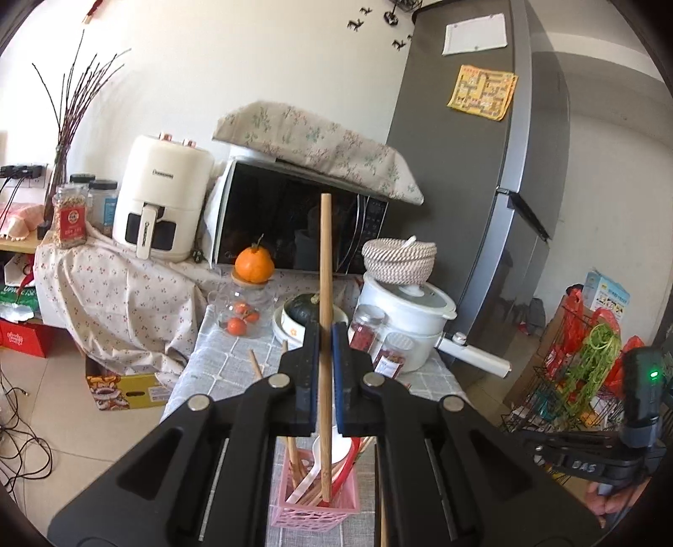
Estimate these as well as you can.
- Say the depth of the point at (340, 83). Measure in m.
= 0.821
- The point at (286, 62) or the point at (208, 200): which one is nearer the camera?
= point at (208, 200)
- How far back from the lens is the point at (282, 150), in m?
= 0.499
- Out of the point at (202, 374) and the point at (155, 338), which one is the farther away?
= point at (155, 338)
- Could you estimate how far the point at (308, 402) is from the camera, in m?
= 0.072
